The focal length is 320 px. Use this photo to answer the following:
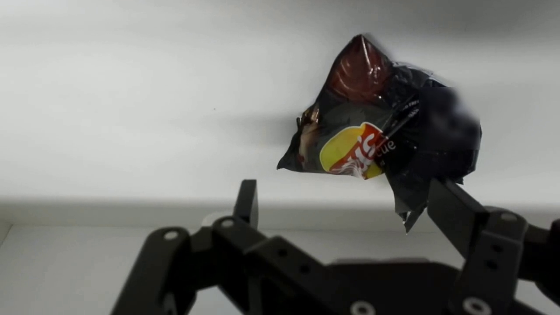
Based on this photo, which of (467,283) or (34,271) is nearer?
(467,283)

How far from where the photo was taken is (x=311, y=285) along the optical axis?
0.08 meters

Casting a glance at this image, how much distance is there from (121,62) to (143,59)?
17 mm

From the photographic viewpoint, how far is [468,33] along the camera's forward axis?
0.19 m

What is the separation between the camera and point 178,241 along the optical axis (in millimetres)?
104

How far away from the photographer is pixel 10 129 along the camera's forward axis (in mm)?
283

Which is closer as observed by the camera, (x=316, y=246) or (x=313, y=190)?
(x=313, y=190)

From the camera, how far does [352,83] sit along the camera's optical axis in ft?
0.59

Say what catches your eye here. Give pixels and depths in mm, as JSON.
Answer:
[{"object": "black packet", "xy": [358, 110], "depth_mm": 182}]

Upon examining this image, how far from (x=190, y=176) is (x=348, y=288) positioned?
0.27 meters

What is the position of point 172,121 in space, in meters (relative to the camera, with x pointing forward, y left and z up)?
(0.263, 0.090, 0.030)

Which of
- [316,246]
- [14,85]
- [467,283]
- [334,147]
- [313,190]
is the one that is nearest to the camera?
[467,283]

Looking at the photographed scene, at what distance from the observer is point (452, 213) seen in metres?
0.14

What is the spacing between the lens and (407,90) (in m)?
0.17

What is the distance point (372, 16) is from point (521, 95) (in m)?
0.12

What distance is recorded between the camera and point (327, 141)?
195 millimetres

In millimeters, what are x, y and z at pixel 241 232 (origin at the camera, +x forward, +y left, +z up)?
(110, 14, -26)

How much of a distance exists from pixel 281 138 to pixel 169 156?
11.2cm
